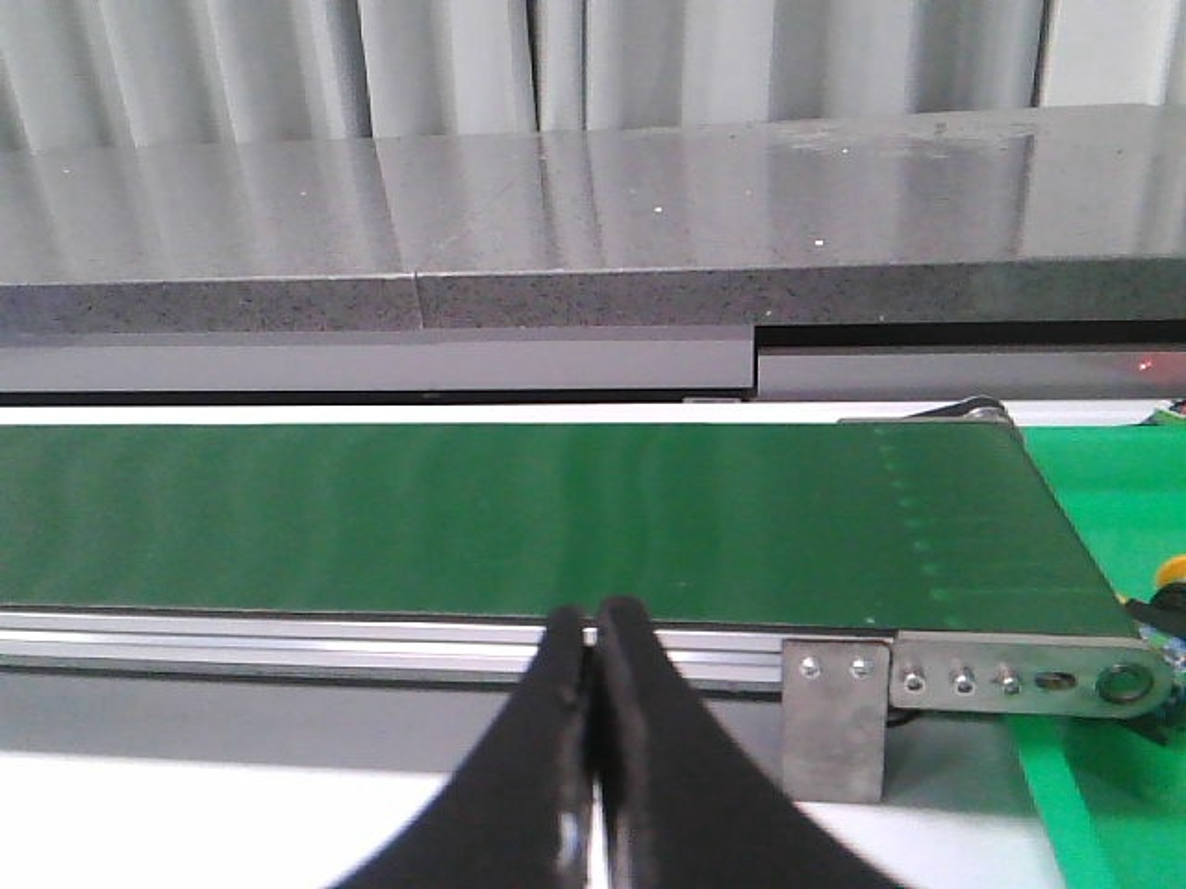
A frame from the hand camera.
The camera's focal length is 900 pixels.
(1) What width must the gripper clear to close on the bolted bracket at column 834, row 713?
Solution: I'd say 34 mm.
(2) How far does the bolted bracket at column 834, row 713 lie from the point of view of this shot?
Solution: The depth is 303 mm.
